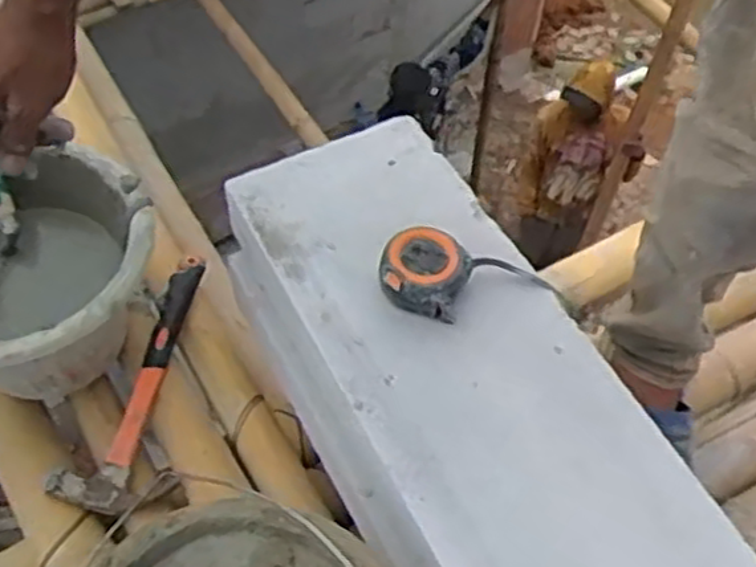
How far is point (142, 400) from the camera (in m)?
0.852
